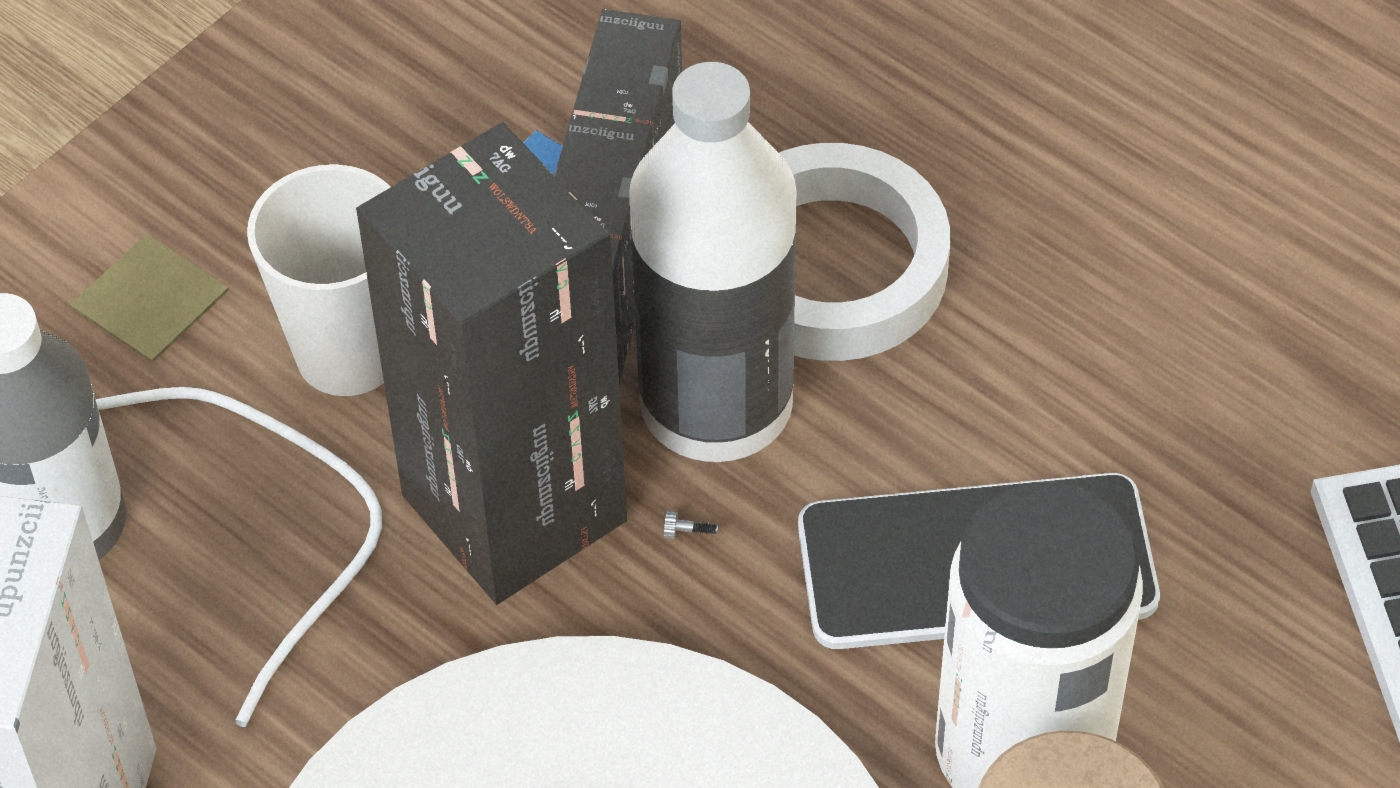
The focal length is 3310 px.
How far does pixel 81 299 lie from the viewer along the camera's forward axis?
1.49 meters

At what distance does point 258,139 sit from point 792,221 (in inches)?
12.73

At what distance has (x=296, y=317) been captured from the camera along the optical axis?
140.3 centimetres

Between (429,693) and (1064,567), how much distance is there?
28.0cm

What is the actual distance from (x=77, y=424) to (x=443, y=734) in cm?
19.4

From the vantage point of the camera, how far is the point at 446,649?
1382 mm

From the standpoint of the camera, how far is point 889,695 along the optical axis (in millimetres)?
1367

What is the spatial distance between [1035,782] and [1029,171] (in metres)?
0.39

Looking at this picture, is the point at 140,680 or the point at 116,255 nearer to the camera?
the point at 140,680

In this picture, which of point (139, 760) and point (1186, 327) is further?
point (1186, 327)

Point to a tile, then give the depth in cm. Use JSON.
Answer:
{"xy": [149, 298], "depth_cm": 148.6}

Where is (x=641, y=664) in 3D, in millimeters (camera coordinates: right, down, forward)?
(-24, 110, 1353)

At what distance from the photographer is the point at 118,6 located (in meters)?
2.65

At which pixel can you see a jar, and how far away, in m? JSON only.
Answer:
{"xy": [1035, 624], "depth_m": 1.210}

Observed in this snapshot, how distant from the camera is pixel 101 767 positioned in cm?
127.4

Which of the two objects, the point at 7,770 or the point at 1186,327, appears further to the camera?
the point at 1186,327

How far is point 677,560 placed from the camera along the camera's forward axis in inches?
55.35

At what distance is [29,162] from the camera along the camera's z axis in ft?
8.40

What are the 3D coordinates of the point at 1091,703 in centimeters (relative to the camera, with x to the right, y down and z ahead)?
(14.8, 11.7, 125.6)
